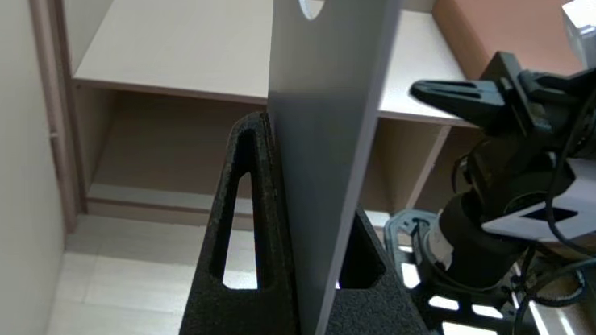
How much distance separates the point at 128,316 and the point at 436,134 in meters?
0.764

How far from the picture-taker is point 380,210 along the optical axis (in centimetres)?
140.8

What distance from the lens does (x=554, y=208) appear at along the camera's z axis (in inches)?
18.89

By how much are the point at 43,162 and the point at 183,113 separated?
0.581 meters

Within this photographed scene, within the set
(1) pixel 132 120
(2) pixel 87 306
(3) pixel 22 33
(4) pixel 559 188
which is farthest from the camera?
(1) pixel 132 120

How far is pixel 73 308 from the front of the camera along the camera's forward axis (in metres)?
1.060

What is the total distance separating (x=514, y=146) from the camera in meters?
0.457

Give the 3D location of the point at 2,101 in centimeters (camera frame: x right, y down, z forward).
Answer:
(-43.0, -9.7, 72.2)

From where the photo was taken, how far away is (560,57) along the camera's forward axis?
126.0cm

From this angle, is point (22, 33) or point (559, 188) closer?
point (559, 188)

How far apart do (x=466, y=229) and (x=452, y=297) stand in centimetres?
8.6

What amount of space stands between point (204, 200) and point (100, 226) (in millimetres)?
254

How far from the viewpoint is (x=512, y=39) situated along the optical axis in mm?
1281

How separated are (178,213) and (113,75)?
39.2 cm

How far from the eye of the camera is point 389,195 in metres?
1.413

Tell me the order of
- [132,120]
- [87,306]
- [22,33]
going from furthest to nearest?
[132,120] → [87,306] → [22,33]

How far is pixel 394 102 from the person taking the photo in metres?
1.145

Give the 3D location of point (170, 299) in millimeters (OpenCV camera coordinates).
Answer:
(-275, 286, 1132)

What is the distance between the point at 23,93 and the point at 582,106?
760mm

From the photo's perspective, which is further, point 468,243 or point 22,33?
point 22,33

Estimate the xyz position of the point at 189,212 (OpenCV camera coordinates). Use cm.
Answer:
(-26.0, 10.7, 125.6)

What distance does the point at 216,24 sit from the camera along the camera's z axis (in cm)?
124.5

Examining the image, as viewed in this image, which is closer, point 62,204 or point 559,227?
point 559,227
